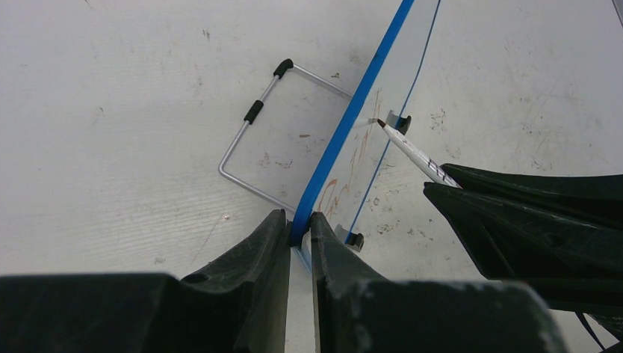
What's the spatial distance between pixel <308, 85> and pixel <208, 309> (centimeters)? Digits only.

36.1

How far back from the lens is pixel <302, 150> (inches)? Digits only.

14.2

